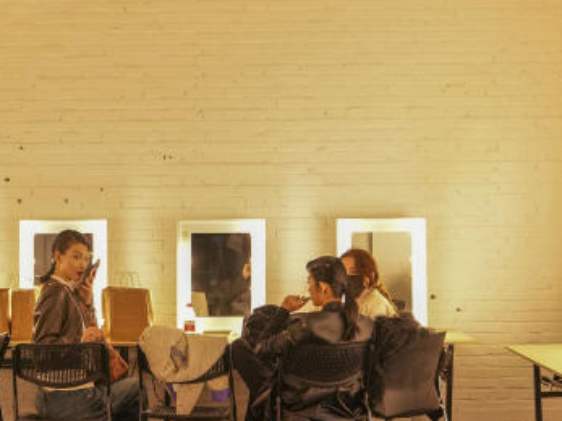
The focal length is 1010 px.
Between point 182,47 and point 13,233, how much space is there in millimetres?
1701

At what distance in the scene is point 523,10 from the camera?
6.95 metres

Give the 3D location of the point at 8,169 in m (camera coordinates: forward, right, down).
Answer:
(6.71, -1.84, -0.28)

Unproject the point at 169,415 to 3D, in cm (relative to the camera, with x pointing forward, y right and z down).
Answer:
(556, -62, 112)

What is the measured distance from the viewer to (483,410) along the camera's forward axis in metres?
6.95

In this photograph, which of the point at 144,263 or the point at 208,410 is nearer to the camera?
the point at 208,410

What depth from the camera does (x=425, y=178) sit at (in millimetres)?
6913

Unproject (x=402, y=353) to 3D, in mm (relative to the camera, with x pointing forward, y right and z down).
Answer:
(5769, 657, 787)

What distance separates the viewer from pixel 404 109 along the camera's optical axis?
689 centimetres

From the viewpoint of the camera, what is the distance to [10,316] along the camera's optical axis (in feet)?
20.7

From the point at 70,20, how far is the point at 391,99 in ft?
7.30

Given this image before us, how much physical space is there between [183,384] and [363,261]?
4.86 ft

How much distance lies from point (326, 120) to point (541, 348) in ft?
6.46

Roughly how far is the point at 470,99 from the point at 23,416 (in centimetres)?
357

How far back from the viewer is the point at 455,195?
6.94 meters

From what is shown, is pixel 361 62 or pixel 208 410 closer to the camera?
pixel 208 410

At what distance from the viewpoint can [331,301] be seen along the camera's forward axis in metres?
5.68

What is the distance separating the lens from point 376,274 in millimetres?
6433

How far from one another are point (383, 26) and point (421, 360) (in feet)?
7.61

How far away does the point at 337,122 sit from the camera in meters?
6.86
